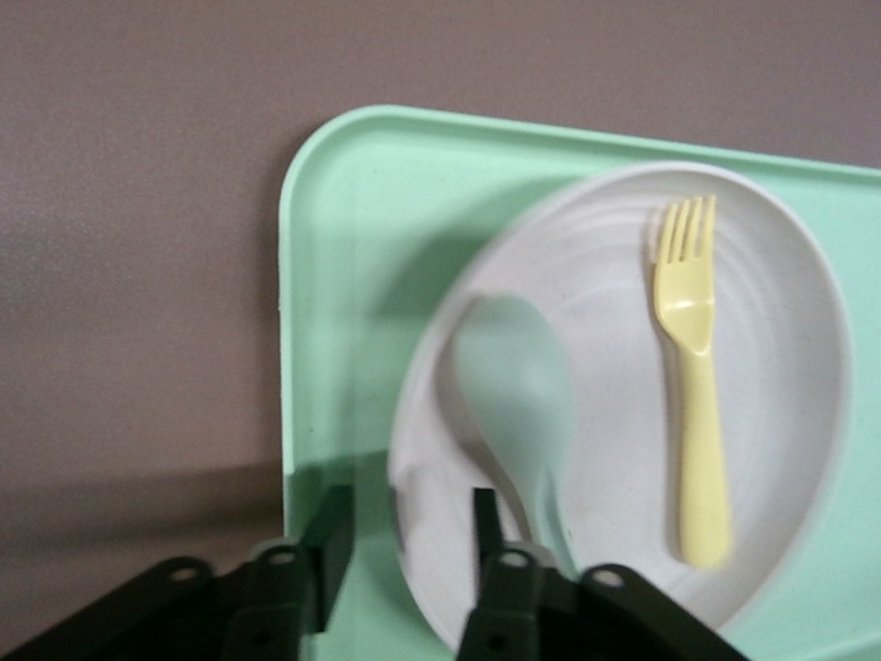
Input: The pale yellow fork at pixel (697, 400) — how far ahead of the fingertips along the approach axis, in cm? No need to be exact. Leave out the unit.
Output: 5
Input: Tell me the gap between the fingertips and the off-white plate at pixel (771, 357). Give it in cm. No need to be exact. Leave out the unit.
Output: 18
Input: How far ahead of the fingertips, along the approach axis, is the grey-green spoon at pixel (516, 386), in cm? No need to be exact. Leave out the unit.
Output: 1
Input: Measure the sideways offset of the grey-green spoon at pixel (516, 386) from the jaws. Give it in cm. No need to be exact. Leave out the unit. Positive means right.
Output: 3
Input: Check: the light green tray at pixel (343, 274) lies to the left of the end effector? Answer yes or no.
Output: yes
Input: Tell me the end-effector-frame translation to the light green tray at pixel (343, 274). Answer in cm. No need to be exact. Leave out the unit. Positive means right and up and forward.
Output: [-2, 8, 1]
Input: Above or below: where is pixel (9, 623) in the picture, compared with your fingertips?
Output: below
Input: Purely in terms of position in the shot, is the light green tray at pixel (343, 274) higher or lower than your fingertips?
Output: higher
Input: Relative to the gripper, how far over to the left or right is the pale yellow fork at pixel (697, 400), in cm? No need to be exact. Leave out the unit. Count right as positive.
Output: 11
